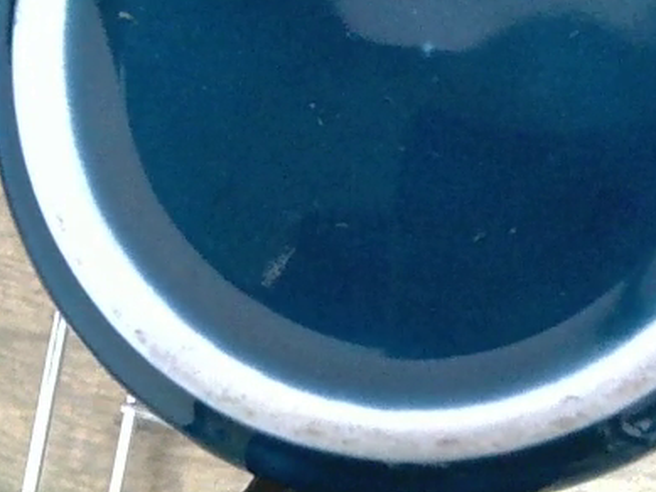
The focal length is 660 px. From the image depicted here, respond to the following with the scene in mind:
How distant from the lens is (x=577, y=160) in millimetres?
66

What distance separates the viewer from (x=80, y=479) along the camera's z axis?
20.6cm

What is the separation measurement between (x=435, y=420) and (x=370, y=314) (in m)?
0.012

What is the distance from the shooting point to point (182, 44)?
0.233 feet

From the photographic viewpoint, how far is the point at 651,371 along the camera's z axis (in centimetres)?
6.1

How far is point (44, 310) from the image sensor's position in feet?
0.660

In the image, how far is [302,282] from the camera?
0.222ft

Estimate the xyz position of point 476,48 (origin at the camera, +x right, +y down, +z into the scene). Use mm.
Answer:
(16, -21, 68)

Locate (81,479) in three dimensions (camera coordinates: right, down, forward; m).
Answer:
(-0.074, 0.071, 0.206)

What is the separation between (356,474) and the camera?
0.065m

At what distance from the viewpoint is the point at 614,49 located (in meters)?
0.066

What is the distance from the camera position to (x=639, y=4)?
0.217 ft

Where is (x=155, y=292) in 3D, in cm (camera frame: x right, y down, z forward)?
(-1.8, 0.5, 6.9)

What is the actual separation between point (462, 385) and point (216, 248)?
2.8 cm

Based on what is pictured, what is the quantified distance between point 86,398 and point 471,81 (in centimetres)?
17.1
